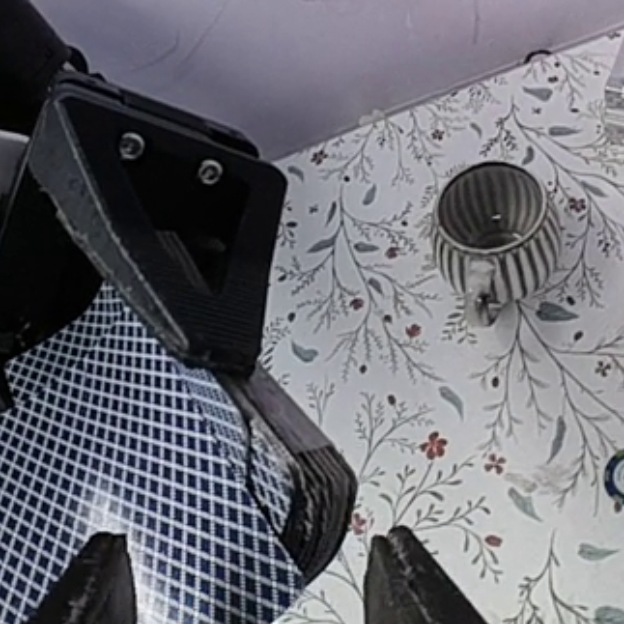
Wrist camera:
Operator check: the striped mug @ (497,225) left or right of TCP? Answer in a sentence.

Horizontally, the striped mug @ (497,225) is offset from the gripper to the right.

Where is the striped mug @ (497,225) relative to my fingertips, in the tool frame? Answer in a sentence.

In the end effector's own frame, reaching the striped mug @ (497,225) takes a move of 19.7 centimeters to the right, 11.8 centimeters down and 37.0 centimeters forward.

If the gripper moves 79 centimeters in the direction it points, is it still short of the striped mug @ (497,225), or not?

no

